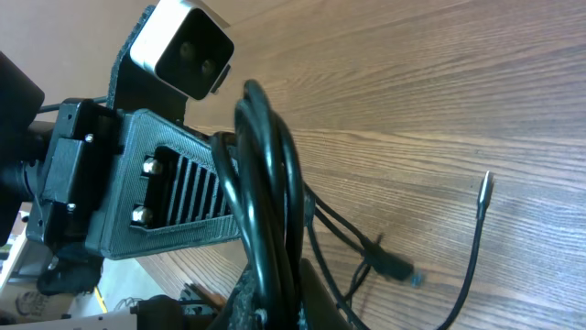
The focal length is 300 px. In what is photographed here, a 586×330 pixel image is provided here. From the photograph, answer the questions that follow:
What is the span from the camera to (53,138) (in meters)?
0.131

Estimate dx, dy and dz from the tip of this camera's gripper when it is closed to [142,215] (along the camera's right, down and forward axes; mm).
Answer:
(-63, -13, 31)

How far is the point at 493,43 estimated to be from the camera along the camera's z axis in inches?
15.32

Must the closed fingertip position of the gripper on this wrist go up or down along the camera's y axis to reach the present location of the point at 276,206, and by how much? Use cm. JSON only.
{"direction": "up", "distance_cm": 2.3}

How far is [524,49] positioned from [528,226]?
0.218 metres

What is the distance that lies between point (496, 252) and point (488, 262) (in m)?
0.014

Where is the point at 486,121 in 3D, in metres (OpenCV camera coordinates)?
(0.240, -0.051, 0.361)

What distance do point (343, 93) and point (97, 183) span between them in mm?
468

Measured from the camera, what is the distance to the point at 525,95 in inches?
13.51

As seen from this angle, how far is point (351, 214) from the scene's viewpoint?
442 mm

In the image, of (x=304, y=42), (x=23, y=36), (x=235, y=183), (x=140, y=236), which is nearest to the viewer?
(x=235, y=183)

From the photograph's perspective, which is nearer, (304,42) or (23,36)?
(304,42)

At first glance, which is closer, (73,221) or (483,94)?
(73,221)

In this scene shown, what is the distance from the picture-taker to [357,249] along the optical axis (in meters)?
0.415

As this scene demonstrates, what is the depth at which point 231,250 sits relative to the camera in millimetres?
595

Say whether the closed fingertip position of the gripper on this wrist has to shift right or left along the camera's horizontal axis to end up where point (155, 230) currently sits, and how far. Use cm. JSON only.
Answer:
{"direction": "left", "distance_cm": 5.7}

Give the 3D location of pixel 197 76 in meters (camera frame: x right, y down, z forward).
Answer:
(-0.053, -0.050, 0.170)

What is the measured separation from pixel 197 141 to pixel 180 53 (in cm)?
5.9

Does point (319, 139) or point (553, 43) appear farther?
point (319, 139)

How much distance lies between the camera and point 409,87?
452 mm

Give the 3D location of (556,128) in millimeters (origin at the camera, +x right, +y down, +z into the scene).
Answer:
(283, -37, 313)

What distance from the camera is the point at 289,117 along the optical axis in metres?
0.620

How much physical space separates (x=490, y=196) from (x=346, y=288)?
21.3 centimetres

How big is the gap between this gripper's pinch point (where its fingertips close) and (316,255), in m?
0.379

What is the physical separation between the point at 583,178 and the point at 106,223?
39.6cm

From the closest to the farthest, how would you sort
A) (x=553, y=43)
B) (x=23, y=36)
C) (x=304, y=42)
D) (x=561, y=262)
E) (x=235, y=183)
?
1. (x=235, y=183)
2. (x=561, y=262)
3. (x=553, y=43)
4. (x=304, y=42)
5. (x=23, y=36)

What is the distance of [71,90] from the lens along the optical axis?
814 millimetres
